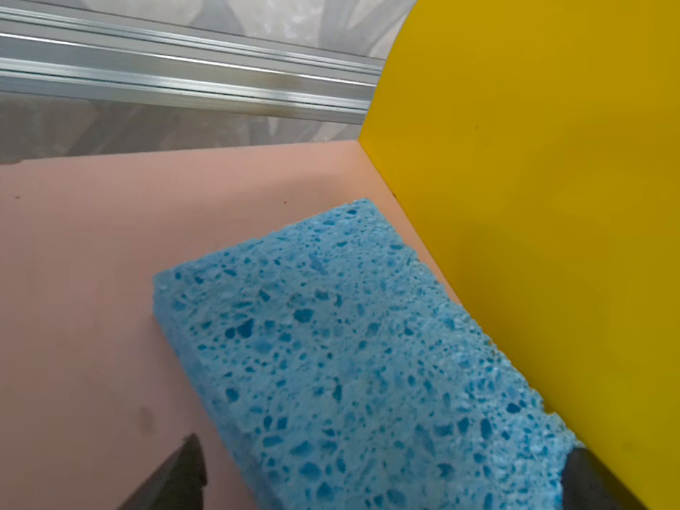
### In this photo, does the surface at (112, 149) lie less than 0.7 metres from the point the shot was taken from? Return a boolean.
true

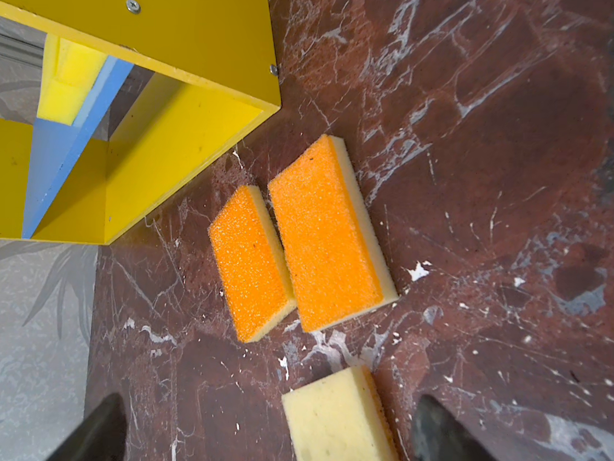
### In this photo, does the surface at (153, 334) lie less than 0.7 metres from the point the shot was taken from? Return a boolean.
true

